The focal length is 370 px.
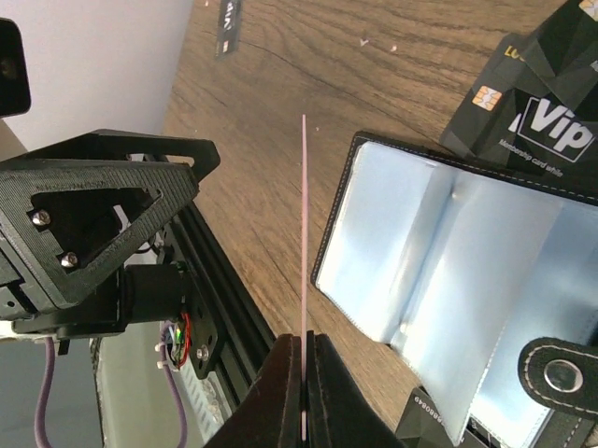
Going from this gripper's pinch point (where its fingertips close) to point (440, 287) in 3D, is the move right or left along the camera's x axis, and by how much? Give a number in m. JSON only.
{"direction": "right", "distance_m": 0.064}

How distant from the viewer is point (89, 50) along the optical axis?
50.6cm

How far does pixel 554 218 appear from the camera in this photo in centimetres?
13.3

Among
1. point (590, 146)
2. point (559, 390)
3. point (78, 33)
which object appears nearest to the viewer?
point (559, 390)

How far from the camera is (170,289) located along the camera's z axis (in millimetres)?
383

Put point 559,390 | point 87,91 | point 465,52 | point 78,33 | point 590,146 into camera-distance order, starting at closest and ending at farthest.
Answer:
point 559,390 < point 590,146 < point 465,52 < point 78,33 < point 87,91

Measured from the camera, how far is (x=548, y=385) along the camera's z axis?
0.114 metres

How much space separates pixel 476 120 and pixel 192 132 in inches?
14.21

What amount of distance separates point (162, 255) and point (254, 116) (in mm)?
239

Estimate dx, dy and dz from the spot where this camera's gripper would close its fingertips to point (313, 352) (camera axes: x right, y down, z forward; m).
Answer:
(0.002, -0.005, -0.013)

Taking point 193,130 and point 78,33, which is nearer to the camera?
point 193,130

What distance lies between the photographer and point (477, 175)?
0.525 ft

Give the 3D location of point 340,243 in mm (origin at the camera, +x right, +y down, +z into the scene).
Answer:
(26, 12, 220)

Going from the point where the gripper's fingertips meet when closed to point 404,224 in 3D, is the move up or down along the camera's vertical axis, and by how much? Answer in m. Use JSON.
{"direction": "up", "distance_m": 0.034}

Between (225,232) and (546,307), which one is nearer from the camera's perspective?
(546,307)

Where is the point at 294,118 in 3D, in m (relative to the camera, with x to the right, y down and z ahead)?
(-0.002, -0.082, 0.282)

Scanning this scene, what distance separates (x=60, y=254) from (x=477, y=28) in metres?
0.215

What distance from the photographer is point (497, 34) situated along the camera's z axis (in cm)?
16.3

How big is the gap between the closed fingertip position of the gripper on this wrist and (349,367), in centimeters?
14.0

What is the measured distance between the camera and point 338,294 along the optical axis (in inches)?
8.50

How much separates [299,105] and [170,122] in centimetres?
30.7

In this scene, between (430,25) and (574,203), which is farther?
(430,25)

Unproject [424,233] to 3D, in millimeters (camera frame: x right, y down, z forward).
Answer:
(60, 5, 171)

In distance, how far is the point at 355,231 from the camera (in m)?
0.208

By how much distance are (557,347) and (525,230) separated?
1.78 inches

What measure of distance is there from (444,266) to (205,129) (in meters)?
0.334

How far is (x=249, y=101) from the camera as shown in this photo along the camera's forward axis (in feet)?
1.118
